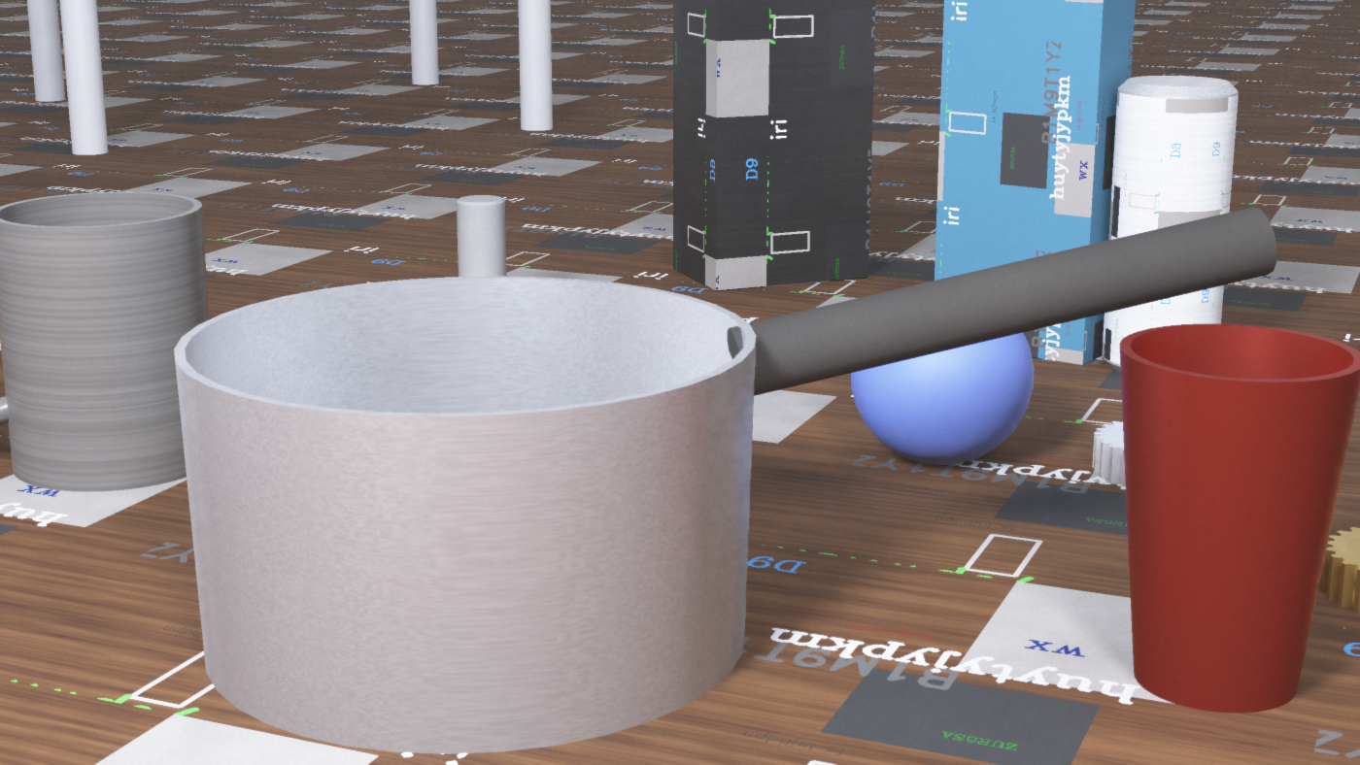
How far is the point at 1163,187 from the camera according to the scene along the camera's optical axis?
864 millimetres

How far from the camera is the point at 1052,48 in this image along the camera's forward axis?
2.908 feet

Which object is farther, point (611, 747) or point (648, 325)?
point (648, 325)

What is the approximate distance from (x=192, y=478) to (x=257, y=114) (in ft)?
4.313

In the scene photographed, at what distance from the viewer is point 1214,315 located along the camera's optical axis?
0.887m

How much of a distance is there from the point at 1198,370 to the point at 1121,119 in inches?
12.98

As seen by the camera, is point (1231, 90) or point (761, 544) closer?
point (761, 544)

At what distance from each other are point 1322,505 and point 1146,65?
1778mm

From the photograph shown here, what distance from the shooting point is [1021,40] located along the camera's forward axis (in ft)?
2.935

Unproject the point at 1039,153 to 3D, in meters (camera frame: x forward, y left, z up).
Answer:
(0.901, -0.168, 0.107)

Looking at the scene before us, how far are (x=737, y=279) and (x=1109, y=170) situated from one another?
24.2cm

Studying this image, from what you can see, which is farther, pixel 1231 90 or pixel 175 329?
pixel 1231 90

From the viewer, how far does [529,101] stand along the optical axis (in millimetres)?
1688

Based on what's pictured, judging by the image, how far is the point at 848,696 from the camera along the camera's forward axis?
55.4 cm

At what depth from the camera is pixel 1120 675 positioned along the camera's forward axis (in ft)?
1.865

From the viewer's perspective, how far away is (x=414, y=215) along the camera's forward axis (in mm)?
1297

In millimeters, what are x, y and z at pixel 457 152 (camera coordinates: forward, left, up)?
(1568, 181, 186)
